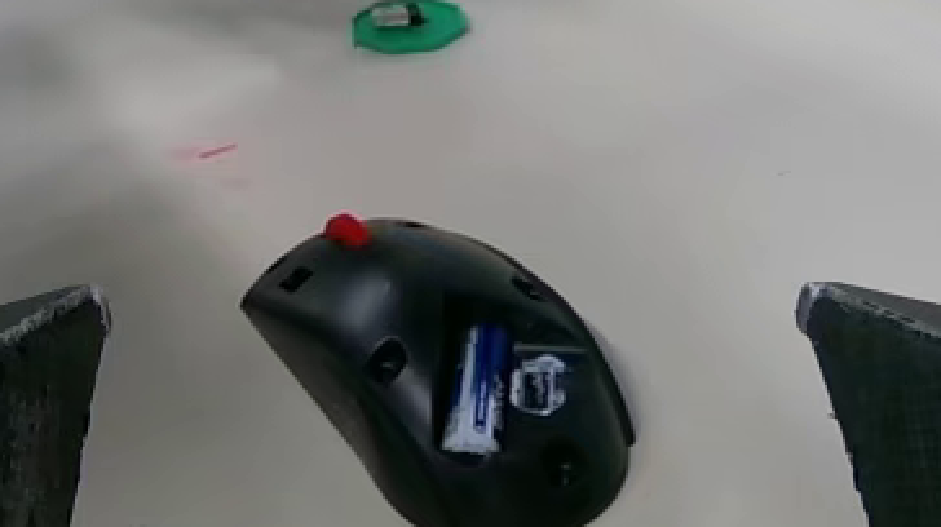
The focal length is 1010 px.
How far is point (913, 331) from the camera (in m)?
0.08
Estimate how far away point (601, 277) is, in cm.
27.8
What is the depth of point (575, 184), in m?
0.31
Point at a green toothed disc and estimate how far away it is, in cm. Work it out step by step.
Location: (399, 27)
Opposite edges: (352, 25), (469, 25)
Size in the image = 469 - 352 = 117 px
True size: about 4.7 cm
Depth = focal length * true size / size in the image = 1010 * 4.7 / 117 = 40.6 cm
